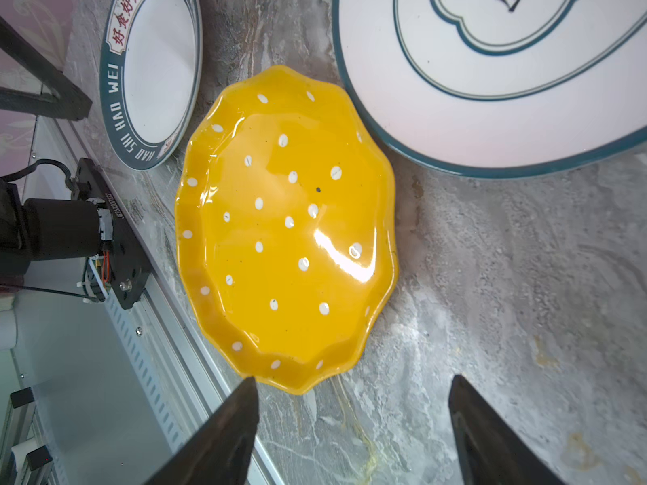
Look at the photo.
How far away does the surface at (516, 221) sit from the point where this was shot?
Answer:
about 4.8 inches
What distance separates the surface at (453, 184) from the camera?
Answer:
about 5.4 inches
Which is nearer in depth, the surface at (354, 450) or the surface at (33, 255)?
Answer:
the surface at (354, 450)
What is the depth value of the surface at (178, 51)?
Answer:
about 10.7 inches
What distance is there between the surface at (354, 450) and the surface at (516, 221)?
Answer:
about 6.7 inches
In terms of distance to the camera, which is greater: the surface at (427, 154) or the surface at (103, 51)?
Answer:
the surface at (103, 51)
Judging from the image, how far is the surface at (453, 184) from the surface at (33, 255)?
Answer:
about 15.5 inches
